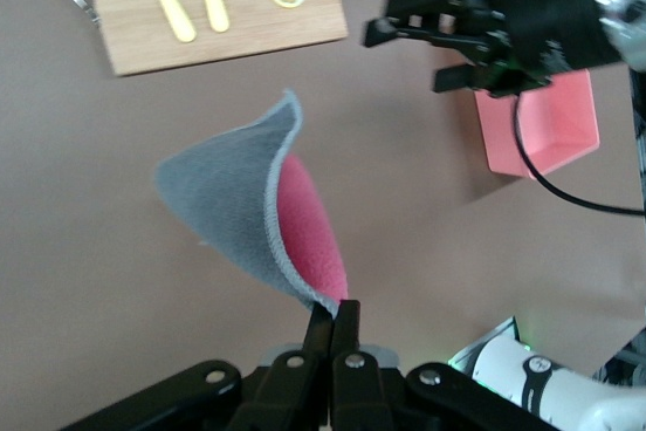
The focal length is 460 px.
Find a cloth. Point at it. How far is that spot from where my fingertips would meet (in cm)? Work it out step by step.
Where the fingertips would meet: pixel (335, 326), depth ~ 16.4 cm
Cloth: pixel (255, 209), depth ~ 18.4 cm
Forward = object depth - fingertip depth = 18.4 - 16.4 = 2.0 cm
Right of the fingertips ~ -3.4 cm
Down from the fingertips ~ -4.0 cm
Total distance = sqrt(forward**2 + right**2 + down**2) = sqrt(2.0**2 + (-3.4)**2 + (-4.0)**2) = 5.6 cm
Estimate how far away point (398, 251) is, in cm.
78.4
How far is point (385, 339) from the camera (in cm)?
76.9
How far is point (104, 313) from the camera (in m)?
0.540
